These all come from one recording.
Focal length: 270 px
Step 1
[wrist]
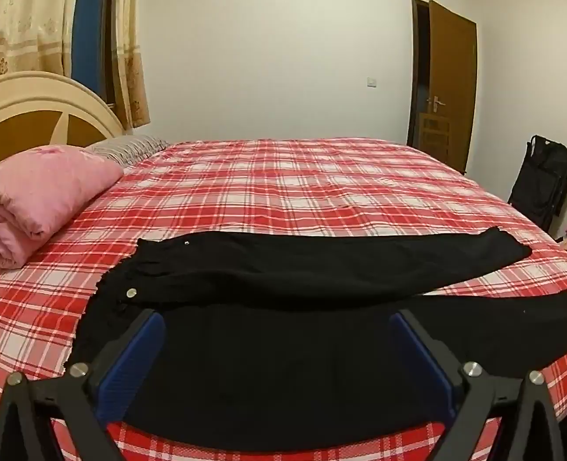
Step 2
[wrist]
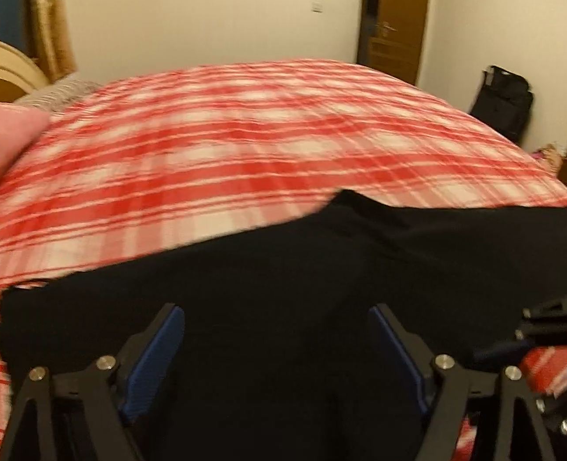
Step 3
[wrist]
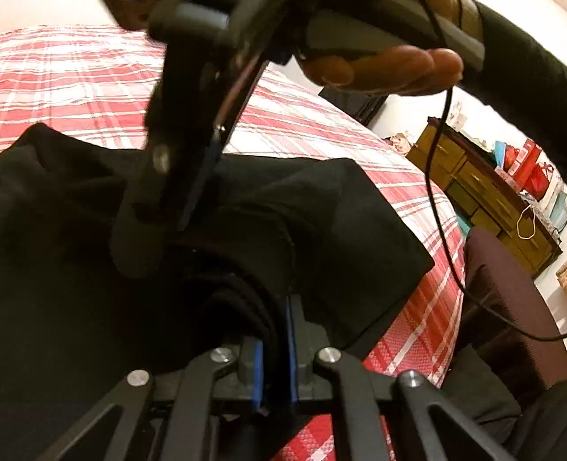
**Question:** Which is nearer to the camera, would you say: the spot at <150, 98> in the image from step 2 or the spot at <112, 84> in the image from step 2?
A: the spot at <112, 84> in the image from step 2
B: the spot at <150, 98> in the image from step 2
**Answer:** B: the spot at <150, 98> in the image from step 2

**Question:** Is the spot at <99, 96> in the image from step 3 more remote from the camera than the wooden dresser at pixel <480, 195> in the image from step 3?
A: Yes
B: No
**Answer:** B: No

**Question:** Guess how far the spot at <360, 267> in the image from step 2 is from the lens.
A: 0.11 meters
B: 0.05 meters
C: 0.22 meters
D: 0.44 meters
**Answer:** C: 0.22 meters

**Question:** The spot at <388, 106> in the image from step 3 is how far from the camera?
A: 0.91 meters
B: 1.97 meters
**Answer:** B: 1.97 meters

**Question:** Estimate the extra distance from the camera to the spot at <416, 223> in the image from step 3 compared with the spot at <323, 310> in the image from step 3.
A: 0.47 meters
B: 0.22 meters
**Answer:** B: 0.22 meters

